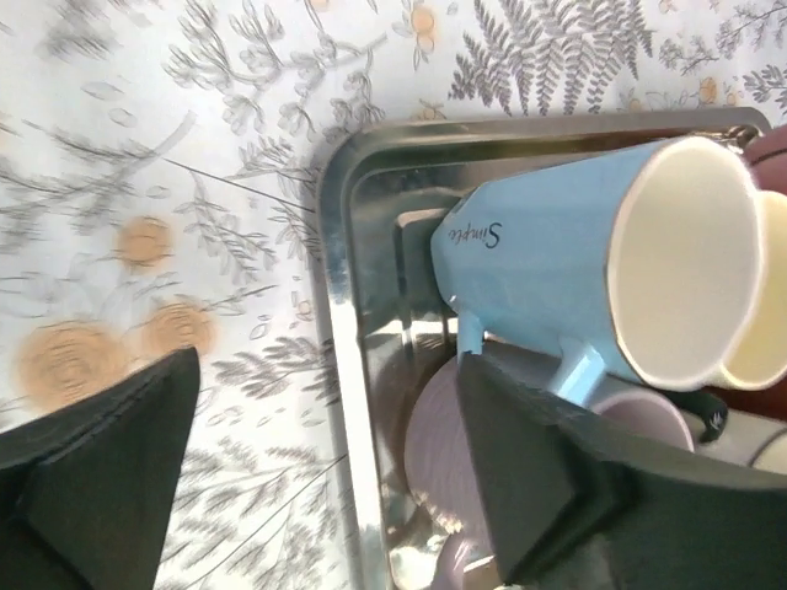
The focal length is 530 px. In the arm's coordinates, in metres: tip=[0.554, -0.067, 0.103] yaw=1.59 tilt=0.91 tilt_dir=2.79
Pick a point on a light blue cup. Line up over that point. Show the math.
Light blue cup: pixel (598, 251)
Spot straight below the gripper: (247, 336)
Gap right in the picture ≈ 0.080 m
Gap up in the picture ≈ 0.033 m
Picture right, in the arm's axes = (cos(yaw), sin(yaw)) = (cos(1.59), sin(1.59)) = (-0.019, 1.000)
Picture up, in the arm's axes = (-sin(yaw), cos(yaw)) = (-1.000, -0.019)
Move = gap right × picture right + gap up × picture up = 0.080 × (-0.019, 1.000) + 0.033 × (-1.000, -0.019) = (-0.035, 0.079) m
Target = tip + move = (0.554, -0.067) + (-0.035, 0.079) = (0.519, 0.012) m
Length of the move = √((-0.035)² + 0.079²) = 0.086 m
Lined up before the move (within 0.02 m)? 0.086 ≥ 0.02, so no
